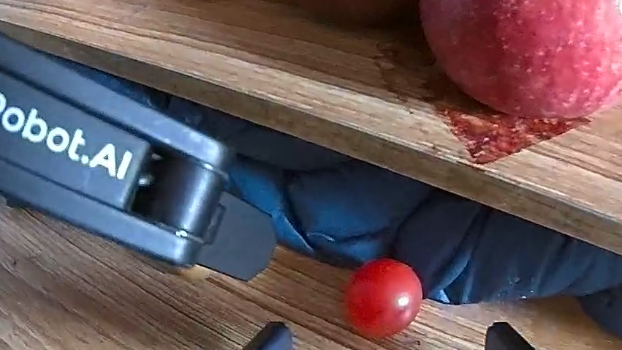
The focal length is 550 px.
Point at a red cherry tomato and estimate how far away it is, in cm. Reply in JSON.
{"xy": [384, 307], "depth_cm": 17.2}
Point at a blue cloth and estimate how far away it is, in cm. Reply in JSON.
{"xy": [454, 239], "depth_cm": 17.6}
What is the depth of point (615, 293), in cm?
16.9
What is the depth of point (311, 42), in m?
0.178
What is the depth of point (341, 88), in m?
0.162
